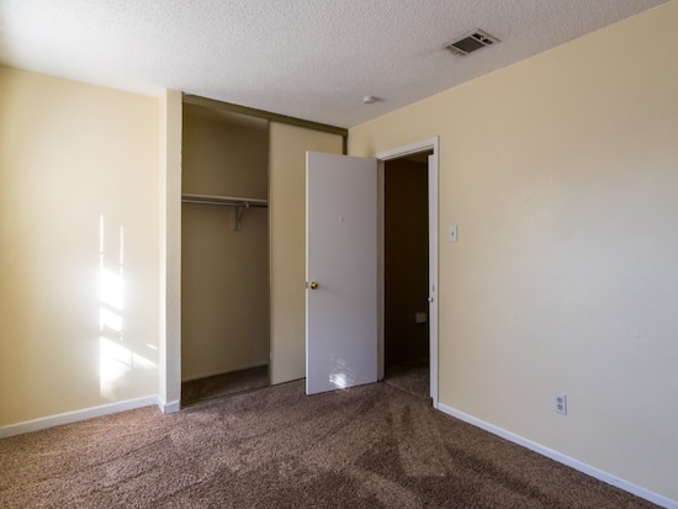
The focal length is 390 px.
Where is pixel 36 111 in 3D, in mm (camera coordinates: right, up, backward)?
(-2091, 992, -2679)

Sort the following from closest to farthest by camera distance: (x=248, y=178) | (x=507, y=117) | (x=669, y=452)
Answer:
(x=669, y=452) < (x=507, y=117) < (x=248, y=178)

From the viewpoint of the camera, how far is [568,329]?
2256 mm

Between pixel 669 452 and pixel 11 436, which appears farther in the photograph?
pixel 11 436

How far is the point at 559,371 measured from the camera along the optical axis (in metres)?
2.30

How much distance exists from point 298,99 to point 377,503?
2838 mm

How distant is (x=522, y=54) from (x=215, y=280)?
3205 millimetres

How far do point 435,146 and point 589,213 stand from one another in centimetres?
127

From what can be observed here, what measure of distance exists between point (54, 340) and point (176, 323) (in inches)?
31.3

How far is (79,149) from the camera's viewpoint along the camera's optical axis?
2.83m

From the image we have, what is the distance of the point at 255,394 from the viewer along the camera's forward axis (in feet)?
11.0

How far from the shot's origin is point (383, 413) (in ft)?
9.78

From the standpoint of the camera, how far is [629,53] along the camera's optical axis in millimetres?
1966

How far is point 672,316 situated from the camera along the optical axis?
1857 mm

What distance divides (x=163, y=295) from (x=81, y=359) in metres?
0.70

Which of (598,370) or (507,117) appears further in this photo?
(507,117)

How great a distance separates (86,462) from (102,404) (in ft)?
2.34

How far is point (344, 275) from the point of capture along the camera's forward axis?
3.50m

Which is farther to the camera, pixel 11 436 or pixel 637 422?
pixel 11 436

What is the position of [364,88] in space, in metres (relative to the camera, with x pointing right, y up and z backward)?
(0.20, 1.28, -2.92)

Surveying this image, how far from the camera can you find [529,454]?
2384 mm

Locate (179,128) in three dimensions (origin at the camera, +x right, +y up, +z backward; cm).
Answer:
(-124, 98, -301)

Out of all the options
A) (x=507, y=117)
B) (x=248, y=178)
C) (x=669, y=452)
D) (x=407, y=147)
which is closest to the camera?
(x=669, y=452)
